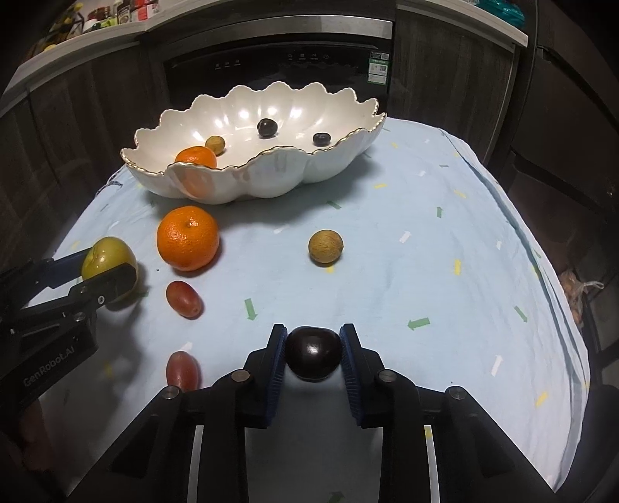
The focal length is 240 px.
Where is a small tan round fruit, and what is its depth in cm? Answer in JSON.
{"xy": [325, 247], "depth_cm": 14.8}
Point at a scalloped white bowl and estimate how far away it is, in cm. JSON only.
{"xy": [271, 178], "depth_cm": 14.6}
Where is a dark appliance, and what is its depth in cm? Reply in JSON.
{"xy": [294, 66], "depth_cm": 40.1}
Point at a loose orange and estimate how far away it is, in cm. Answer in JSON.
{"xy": [188, 238], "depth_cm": 13.5}
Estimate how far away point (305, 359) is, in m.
0.100
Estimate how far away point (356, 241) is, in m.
0.170
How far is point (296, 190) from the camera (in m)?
0.210
